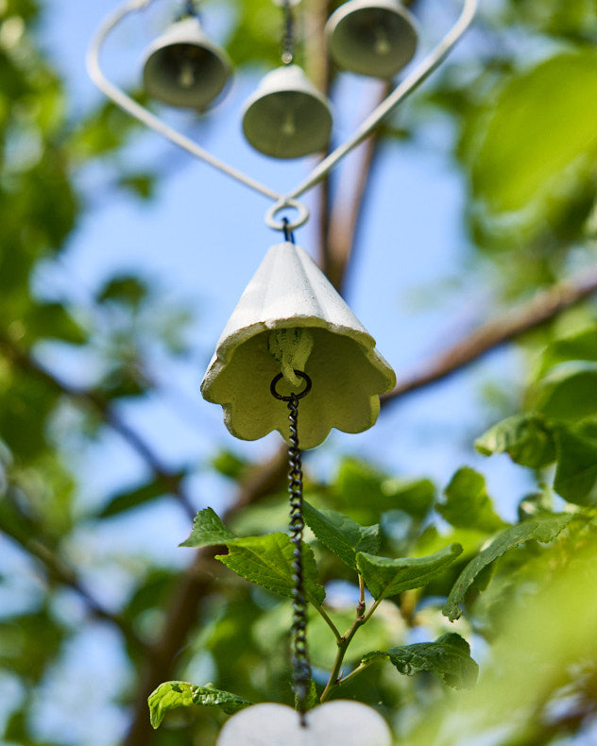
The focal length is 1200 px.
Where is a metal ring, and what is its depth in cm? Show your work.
Position in the image: (283, 206)
Edge pixels: (265, 218), (308, 210)
Span in pixels = √((308 - 265)² + (218 - 210)²) = 44 px
Physical span ≈ 1.7 cm
Distance from the camera = focal length × physical span / span in pixels = 1200 × 1.7 / 44 = 46.4 cm
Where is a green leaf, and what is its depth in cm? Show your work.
Position in the image: (499, 549)
Edge pixels: (442, 609), (570, 514)
Span in pixels = √((570 - 442)² + (609 - 514)²) = 159 px
Physical span ≈ 4.9 cm
Distance from the camera = focal length × physical span / span in pixels = 1200 × 4.9 / 159 = 37.0 cm
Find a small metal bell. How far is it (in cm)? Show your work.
Position in the image: (292, 346)
Edge pixels: (262, 262), (326, 436)
Span in pixels = √((326 - 262)² + (436 - 262)²) = 185 px
Physical span ≈ 6.2 cm
Distance from the camera = focal length × physical span / span in pixels = 1200 × 6.2 / 185 = 40.2 cm
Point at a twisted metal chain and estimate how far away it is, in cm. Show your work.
Position in the image: (296, 557)
Edge pixels: (296, 370), (301, 724)
Span in pixels = √((301 - 296)² + (724 - 370)²) = 354 px
Physical span ≈ 10.0 cm
Distance from the camera = focal length × physical span / span in pixels = 1200 × 10.0 / 354 = 33.9 cm
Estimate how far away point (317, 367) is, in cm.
41.4
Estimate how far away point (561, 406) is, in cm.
50.3
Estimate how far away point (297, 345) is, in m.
0.380
